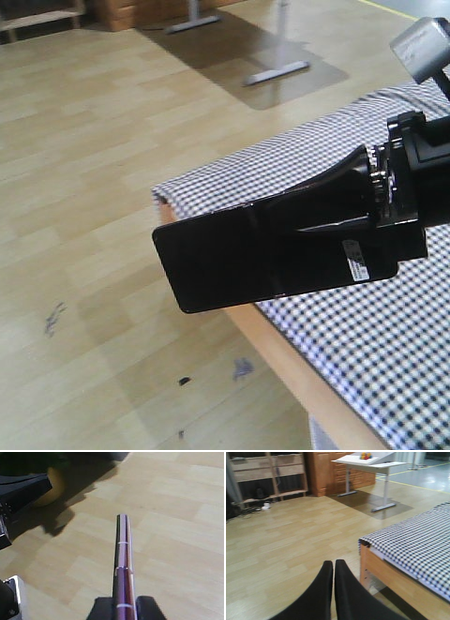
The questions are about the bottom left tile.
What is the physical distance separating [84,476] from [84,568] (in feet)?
2.302

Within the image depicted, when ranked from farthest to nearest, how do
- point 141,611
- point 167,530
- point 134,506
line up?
point 134,506 > point 167,530 > point 141,611

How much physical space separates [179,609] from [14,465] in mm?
1010

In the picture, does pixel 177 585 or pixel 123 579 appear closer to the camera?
pixel 123 579

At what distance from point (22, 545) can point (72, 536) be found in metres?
0.296

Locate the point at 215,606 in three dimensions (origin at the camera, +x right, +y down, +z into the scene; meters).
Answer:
(0.384, 0.262, 1.269)

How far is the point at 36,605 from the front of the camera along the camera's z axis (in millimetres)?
1574

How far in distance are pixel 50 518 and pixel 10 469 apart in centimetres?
39.1

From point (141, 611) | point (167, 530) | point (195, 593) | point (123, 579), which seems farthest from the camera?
point (167, 530)

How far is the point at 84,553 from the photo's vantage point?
1679 mm

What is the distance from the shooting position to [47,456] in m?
1.665

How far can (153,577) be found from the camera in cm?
144.9

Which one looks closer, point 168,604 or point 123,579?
point 123,579

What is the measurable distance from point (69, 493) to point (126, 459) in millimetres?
393

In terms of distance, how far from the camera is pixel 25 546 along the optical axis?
73.34 inches

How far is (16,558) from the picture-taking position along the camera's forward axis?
182.8 cm

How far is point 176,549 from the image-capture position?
59.13 inches

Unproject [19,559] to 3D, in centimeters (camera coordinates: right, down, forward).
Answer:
(-47.8, 12.1, 181.8)

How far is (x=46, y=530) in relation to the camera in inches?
74.49

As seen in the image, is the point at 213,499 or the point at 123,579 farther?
the point at 213,499

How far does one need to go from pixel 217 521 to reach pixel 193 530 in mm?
111

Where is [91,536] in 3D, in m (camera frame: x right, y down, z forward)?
(-0.106, 0.005, 1.741)

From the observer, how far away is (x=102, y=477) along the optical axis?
2.028 metres
